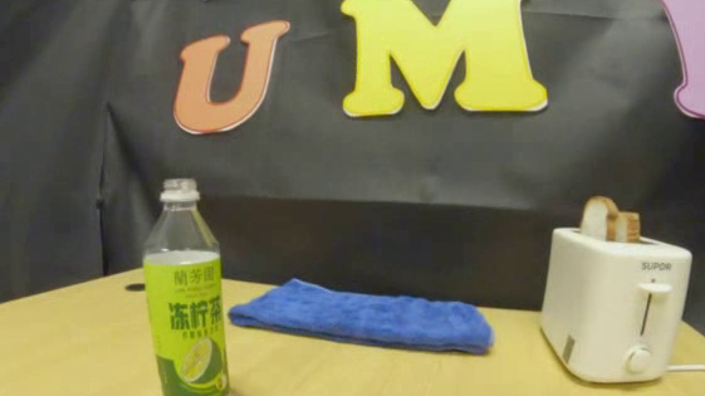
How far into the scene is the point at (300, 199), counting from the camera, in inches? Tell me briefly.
The point at (300, 199) lies at roughly 28.7 in from the camera.
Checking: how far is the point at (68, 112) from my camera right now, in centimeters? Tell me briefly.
The point at (68, 112) lies at roughly 84.8 cm from the camera.
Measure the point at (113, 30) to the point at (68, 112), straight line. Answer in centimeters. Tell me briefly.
Between the point at (113, 30) and the point at (68, 112), the distance is 35.5 cm.
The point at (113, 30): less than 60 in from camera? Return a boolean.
True
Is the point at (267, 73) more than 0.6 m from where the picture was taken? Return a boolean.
True
